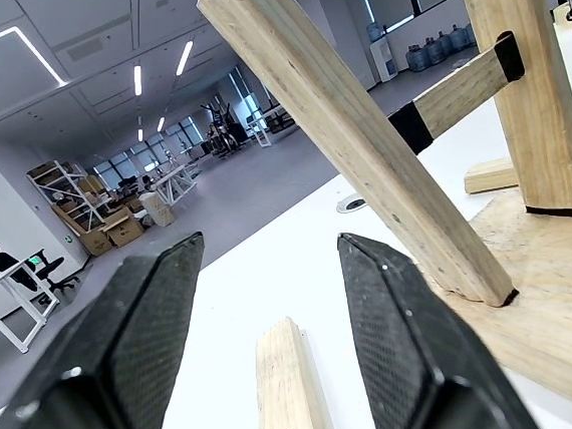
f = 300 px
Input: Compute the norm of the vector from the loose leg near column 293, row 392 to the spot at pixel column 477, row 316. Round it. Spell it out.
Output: Twelve centimetres.
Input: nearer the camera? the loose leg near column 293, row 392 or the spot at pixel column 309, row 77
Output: The spot at pixel column 309, row 77.
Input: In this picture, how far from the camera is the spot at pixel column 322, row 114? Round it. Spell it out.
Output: Fourteen centimetres.
